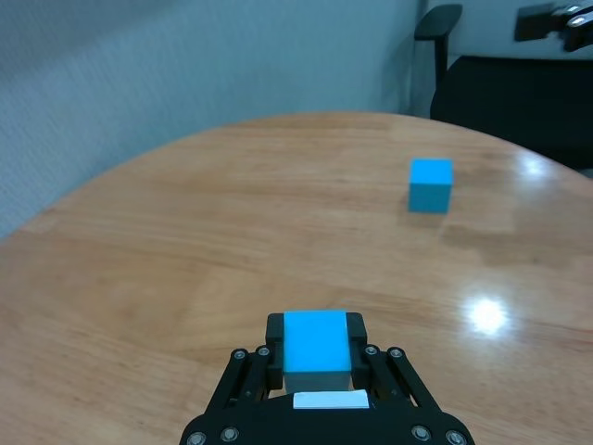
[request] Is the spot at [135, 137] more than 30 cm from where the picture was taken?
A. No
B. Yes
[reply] B
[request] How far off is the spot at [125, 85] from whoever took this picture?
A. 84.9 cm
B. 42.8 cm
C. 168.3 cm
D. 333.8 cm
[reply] B
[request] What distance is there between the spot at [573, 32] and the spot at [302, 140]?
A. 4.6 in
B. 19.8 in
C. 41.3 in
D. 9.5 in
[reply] D
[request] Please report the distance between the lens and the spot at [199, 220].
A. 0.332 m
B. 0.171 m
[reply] A
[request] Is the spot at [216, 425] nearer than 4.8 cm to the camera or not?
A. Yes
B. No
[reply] B
